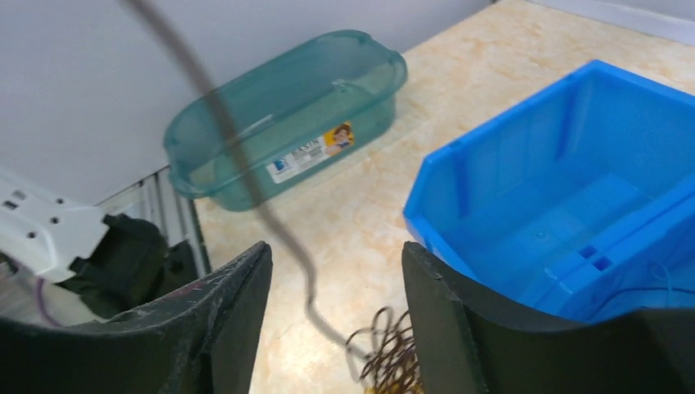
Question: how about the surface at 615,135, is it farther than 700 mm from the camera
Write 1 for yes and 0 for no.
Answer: 0

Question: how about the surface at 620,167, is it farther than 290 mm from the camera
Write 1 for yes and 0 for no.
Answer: 1

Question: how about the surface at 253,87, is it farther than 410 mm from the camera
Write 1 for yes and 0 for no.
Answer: 1

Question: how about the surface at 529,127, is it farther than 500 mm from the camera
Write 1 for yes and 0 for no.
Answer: 0

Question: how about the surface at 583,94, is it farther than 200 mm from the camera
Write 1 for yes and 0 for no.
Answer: 1

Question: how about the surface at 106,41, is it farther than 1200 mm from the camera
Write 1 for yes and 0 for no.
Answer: 0

